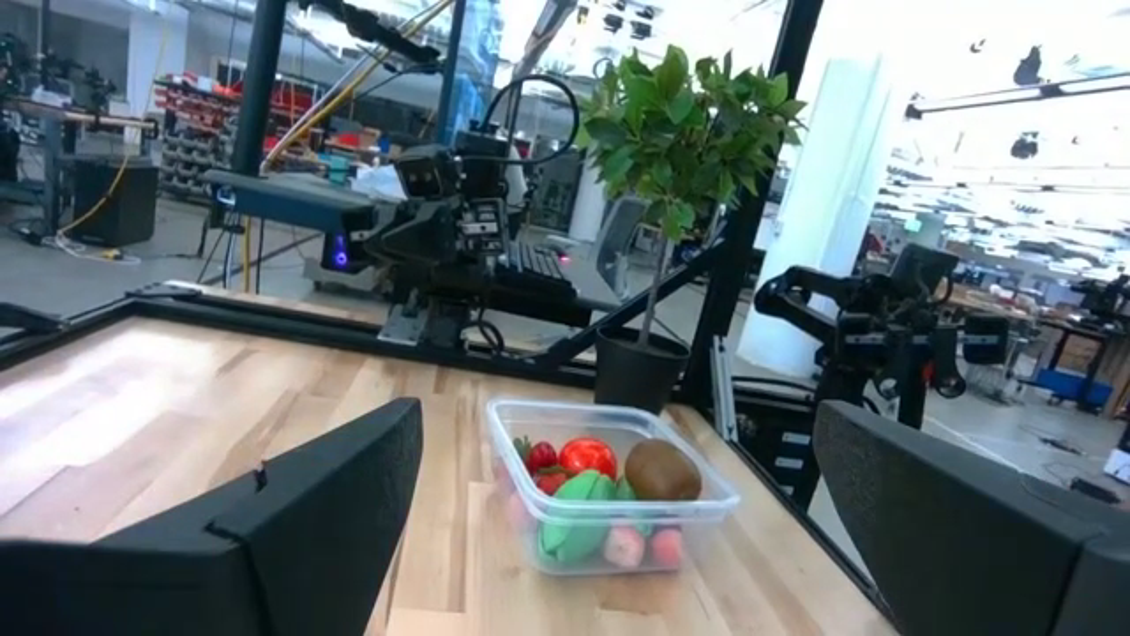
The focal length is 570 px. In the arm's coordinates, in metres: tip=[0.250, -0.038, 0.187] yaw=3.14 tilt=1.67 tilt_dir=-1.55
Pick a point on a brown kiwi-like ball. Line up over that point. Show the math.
Brown kiwi-like ball: pixel (661, 470)
Going straight down, the gripper lands: below the picture
Offset right in the picture ≈ 0.101 m
Offset up in the picture ≈ 0.314 m
Picture right, in the arm's axes = (cos(yaw), sin(yaw)) = (cos(3.14), sin(3.14)) = (-1.000, 0.002)
Picture up, in the arm's axes = (-sin(yaw), cos(yaw)) = (-0.002, -1.000)
Move = offset right × picture right + offset up × picture up = 0.101 × (-1.000, 0.002) + 0.314 × (-0.002, -1.000) = (-0.102, -0.314) m
Target = tip + move = (0.250, -0.038) + (-0.102, -0.314) = (0.148, -0.352) m
Distance to move = √((-0.102)² + (-0.314)²) = 0.330 m
Lined up already (within 0.02 m)? 0.330 ≥ 0.02, so no
